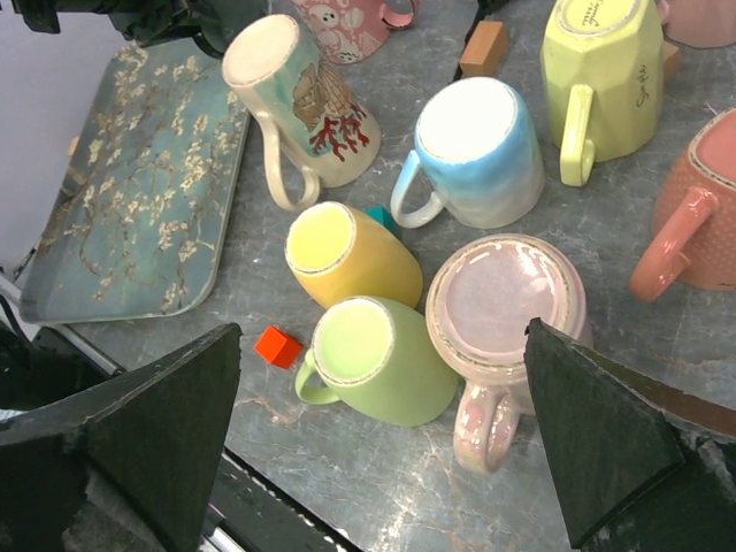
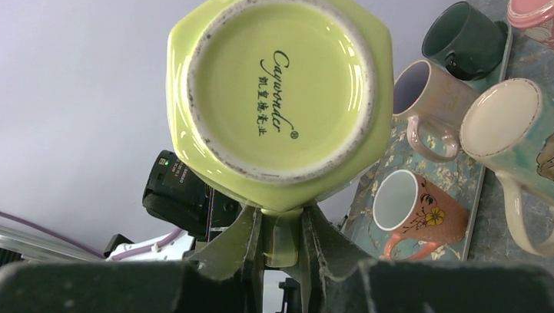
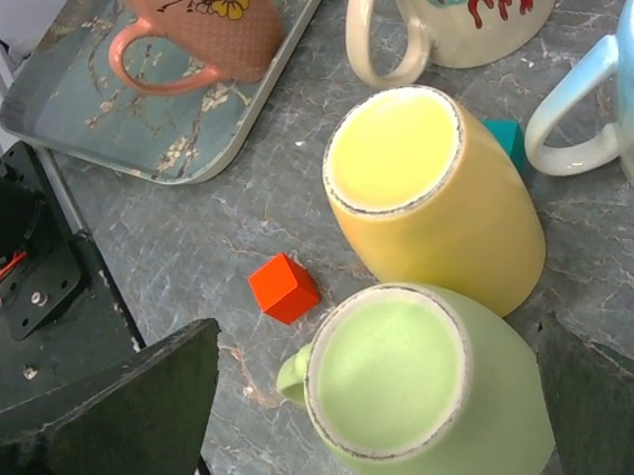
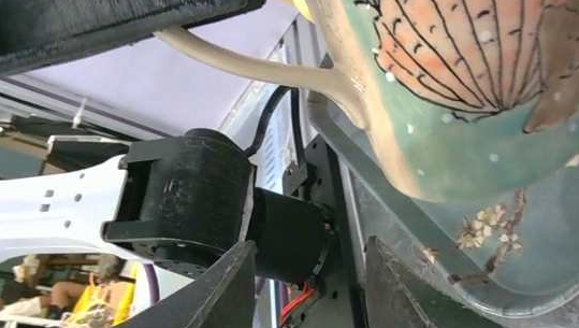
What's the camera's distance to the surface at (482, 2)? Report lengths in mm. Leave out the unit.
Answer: 116
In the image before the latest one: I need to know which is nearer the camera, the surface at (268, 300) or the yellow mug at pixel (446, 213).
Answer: yellow mug at pixel (446, 213)
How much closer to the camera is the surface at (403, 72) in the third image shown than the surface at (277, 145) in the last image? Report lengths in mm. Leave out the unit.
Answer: 162
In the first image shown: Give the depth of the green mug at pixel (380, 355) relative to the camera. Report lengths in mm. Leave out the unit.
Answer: 292
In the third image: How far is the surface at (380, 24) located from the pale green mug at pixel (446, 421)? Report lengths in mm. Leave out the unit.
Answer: 305
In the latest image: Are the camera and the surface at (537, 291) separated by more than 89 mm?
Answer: yep
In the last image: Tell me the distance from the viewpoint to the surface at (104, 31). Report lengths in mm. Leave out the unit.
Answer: 124
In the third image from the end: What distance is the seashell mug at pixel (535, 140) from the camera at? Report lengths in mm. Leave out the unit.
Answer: 243
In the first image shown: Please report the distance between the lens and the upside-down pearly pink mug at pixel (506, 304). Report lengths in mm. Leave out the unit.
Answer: 257
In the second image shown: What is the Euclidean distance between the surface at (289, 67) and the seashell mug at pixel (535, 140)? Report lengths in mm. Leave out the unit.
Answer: 249
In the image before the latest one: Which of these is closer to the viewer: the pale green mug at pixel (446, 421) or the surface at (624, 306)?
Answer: pale green mug at pixel (446, 421)
